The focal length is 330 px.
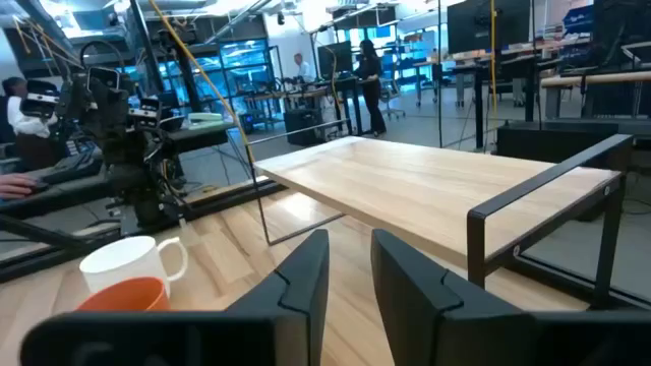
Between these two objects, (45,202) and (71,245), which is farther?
(45,202)

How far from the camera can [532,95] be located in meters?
2.236

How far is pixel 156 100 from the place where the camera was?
569 millimetres

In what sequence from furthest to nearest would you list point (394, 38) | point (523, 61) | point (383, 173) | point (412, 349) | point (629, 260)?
point (394, 38) → point (523, 61) → point (629, 260) → point (383, 173) → point (412, 349)

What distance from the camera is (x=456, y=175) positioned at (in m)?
0.340

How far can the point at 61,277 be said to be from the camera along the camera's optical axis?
0.587m

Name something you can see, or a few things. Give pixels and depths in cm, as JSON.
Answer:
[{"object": "shelf", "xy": [427, 193], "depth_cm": 30.5}, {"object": "white mug", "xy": [127, 262], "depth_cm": 39.6}]

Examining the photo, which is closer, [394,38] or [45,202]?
[45,202]

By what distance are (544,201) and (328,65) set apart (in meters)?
3.778

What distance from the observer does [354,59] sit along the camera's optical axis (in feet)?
12.086

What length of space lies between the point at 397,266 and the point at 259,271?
45.3 cm

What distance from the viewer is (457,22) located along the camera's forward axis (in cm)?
218.4

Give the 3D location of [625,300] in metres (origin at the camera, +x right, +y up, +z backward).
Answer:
(0.307, -0.116, -0.333)

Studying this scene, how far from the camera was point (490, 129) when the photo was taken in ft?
10.046

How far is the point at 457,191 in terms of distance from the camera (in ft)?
0.983

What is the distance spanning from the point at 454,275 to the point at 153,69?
46.10 inches

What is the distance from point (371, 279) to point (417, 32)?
3.734m

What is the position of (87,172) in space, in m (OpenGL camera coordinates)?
(-0.786, 0.046, -1.094)
